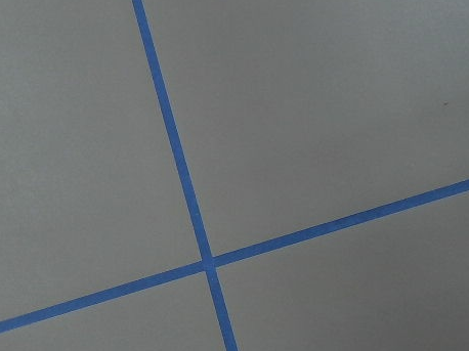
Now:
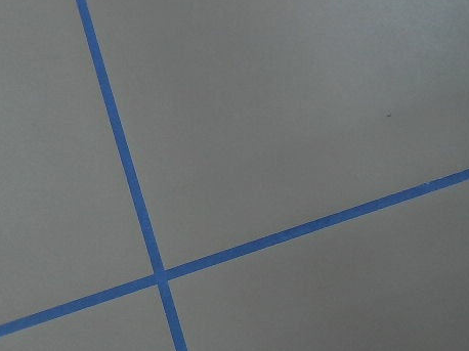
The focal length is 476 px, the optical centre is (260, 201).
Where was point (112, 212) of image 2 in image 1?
[161, 197]
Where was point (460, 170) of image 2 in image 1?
out of view
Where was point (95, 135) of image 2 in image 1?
[146, 121]
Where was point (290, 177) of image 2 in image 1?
[341, 166]
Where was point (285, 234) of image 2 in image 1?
[334, 224]
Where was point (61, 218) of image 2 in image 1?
[112, 202]
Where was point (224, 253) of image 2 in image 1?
[273, 241]
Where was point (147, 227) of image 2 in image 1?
[196, 214]
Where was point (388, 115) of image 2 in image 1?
[445, 103]
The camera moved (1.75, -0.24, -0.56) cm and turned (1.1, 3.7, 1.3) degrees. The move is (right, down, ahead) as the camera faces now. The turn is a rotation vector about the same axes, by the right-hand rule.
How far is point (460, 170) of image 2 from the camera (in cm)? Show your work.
Same point in image 1: out of view, so can't triangulate
Depth ~ 46.2 cm
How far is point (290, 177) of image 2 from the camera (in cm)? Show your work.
Same point in image 1: (341, 166)
Lens distortion: small
Without the rotation = (341, 166) rotated by (-1.1, -3.7, -1.3) degrees = (309, 174)
Shift in x = 309 - 290 = 19 px
Pixels from centre = 309 - 260 = 49 px
Depth = (focal length * move right - pixels from centre * move ahead) / shift = (476 * 1.75 - 49 * (-0.56)) / 19 = (833 - (-27.44)) / 19 = 860.44 / 19 = 45.3 cm
